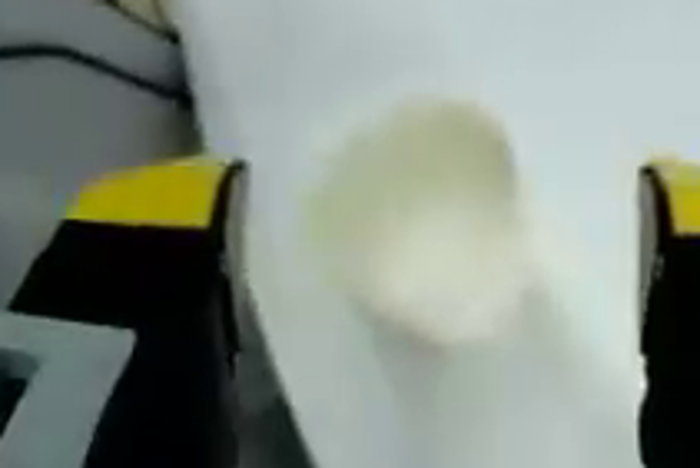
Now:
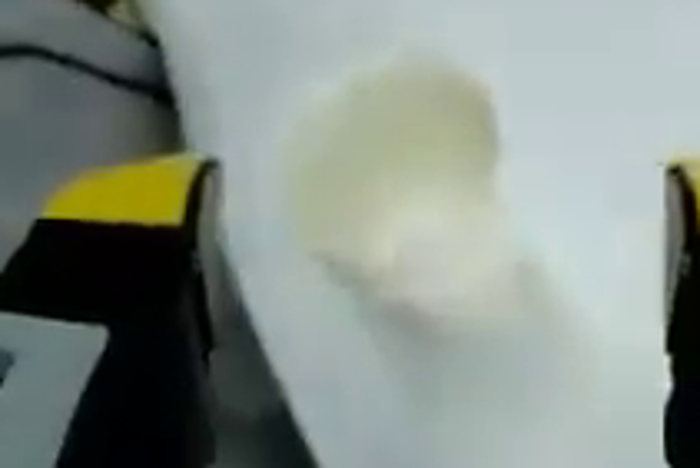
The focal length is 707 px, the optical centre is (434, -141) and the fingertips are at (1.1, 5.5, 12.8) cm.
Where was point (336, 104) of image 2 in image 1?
[355, 138]
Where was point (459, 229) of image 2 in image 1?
[470, 258]
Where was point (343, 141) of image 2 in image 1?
[359, 172]
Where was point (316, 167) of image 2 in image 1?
[330, 196]
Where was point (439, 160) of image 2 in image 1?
[454, 193]
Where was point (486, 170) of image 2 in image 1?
[500, 204]
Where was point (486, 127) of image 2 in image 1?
[502, 162]
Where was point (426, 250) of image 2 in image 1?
[435, 276]
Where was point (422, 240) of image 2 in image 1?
[432, 266]
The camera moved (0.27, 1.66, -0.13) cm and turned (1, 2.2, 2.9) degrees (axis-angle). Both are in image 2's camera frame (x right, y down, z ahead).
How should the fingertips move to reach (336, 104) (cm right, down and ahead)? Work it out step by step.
In image 1: (355, 138)
Lens distortion: too large to triangulate
Depth ≈ 21.9 cm
Right of the camera ≈ -3.2 cm
Down from the camera ≈ 8.0 cm
Offset = (right, down, depth) - fingertips = (-3.2, 8.0, 21.9) - (1.1, 5.5, 12.8) = (-4.3, 2.5, 9.1) cm
Would closing now pinch that exact spot? no
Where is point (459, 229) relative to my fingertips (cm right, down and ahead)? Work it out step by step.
In image 1: (470, 258)
Lens distortion: too large to triangulate
Depth ≈ 17.3 cm
Right of the camera ≈ 0.7 cm
Down from the camera ≈ 10.1 cm
Offset = (right, down, depth) - fingertips = (0.7, 10.1, 17.3) - (1.1, 5.5, 12.8) = (-0.4, 4.6, 4.5) cm
Would closing now pinch that exact spot? no
